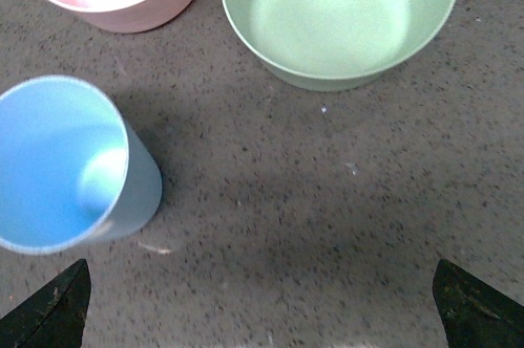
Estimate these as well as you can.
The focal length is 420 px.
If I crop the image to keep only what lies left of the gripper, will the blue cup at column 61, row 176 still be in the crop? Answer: Yes
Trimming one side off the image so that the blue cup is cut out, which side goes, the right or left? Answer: Left
